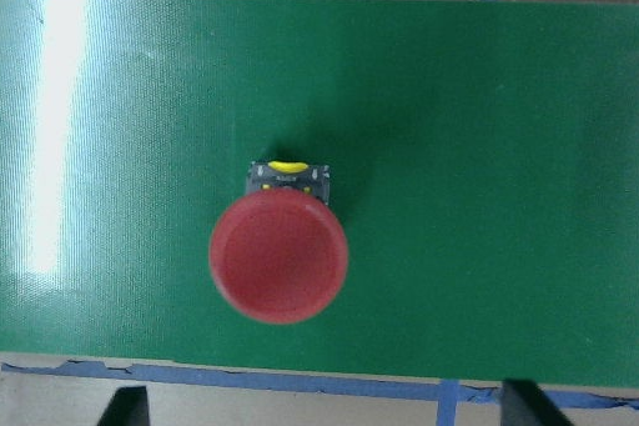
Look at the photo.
Compute the x-y correction (tool frame, no approach) needed to point the gripper at the yellow-capped button at (282, 166).
[a] left 1.0 cm; up 5.8 cm
[b] left 1.0 cm; down 5.8 cm
Answer: a
Determine whether the gripper is lined up with the red button at (277, 245) to a tolerance of 2 cm.
[a] Yes
[b] No
Answer: b
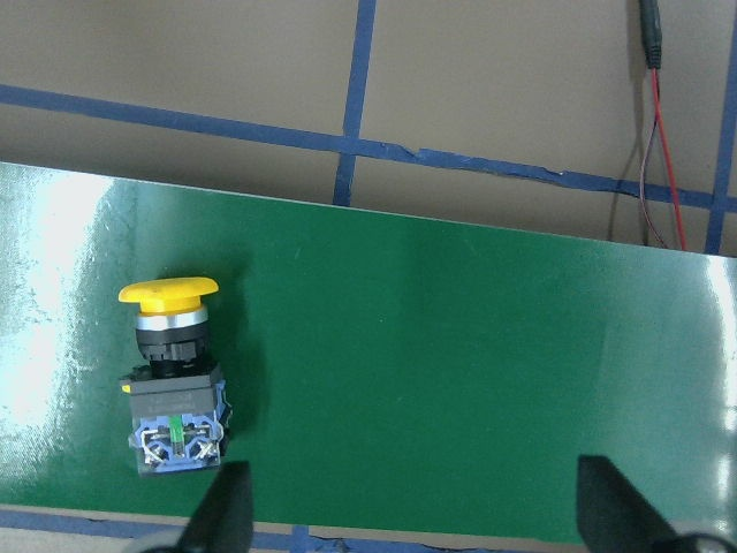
Compute the x-y correction (tool frame, no approach) needed to point the gripper at the yellow-capped button at (167, 296).
[a] left 9.7 cm; up 4.2 cm
[b] left 9.7 cm; down 4.2 cm
[c] right 9.7 cm; down 4.2 cm
[d] right 9.7 cm; up 4.2 cm
Answer: a
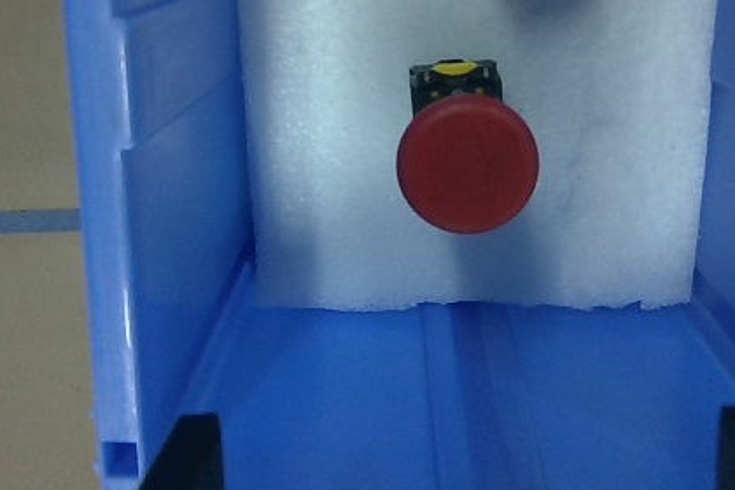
Compute the x-y correction (tool frame, no approach) needed to point the gripper at the red button at (468, 163).
[a] right 0.5 cm; up 4.5 cm
[b] right 0.5 cm; down 4.5 cm
Answer: a
